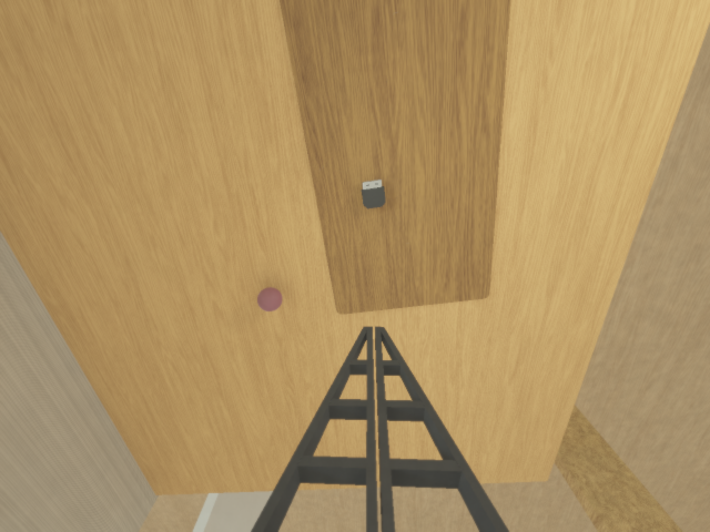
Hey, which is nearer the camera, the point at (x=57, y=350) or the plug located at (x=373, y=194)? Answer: The plug located at (x=373, y=194) sits closer.
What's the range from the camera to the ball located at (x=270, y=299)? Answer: It's about 43.6 cm away.
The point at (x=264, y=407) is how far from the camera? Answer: It's roughly 58.2 cm from the lens.
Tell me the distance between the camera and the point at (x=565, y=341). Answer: About 51.4 cm from the camera.
